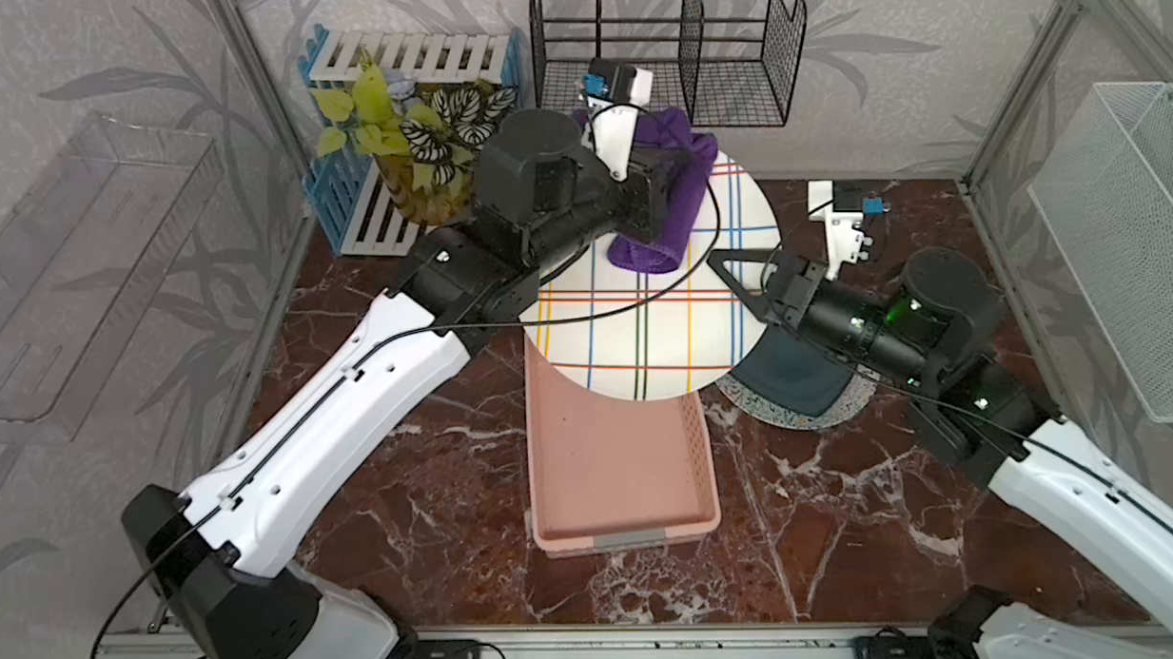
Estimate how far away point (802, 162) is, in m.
1.223
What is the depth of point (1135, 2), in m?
0.906
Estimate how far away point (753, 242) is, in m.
0.640
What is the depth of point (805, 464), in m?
0.908
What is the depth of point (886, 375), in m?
0.581
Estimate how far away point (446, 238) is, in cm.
50.3
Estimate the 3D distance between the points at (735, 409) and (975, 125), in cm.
66.1
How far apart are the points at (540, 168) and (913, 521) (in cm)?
69.5
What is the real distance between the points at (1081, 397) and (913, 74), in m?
0.541
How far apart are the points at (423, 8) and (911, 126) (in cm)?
82.4
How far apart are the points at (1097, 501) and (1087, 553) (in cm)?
4.2
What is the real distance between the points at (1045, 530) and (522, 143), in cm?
46.2
